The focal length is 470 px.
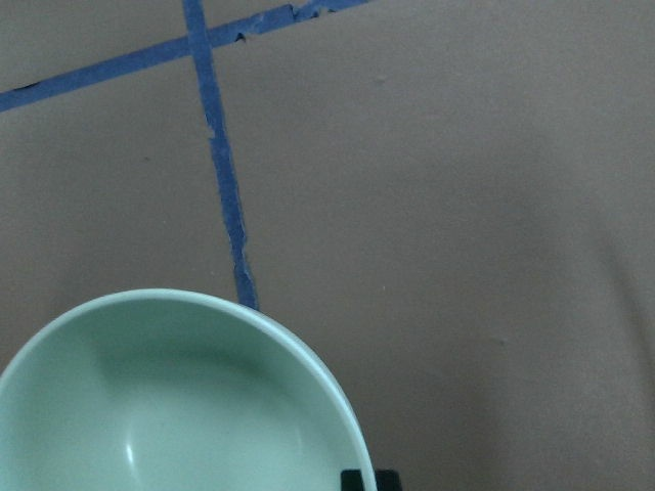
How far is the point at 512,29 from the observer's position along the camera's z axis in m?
0.204

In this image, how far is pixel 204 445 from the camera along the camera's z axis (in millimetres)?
190

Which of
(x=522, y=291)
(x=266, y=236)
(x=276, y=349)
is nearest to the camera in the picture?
(x=276, y=349)

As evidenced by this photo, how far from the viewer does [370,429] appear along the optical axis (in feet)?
0.692

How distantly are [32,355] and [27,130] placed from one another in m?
0.134

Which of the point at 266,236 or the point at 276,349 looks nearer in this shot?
the point at 276,349

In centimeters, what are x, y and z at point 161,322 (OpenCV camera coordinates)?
(-6.2, 2.9, 17.6)

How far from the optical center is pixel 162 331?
17.8cm

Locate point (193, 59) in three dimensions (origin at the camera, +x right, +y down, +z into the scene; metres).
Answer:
(-0.065, -0.089, 0.228)

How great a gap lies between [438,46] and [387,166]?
57 millimetres

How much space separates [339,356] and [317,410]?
38 millimetres

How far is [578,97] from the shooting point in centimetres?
19.9

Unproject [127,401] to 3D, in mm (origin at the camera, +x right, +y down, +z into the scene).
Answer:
(-80, 63, 189)

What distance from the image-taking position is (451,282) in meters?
0.206

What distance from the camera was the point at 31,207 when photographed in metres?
0.243

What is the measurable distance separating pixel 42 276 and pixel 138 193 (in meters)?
0.067

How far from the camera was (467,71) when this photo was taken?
0.207 m

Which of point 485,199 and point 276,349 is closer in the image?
point 276,349

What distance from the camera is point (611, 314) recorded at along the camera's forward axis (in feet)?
0.639

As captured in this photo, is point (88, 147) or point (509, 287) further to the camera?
point (88, 147)

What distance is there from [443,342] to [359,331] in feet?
0.121

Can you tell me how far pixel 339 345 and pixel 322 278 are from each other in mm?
31

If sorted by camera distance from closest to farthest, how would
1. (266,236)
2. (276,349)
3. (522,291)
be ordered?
(276,349), (522,291), (266,236)
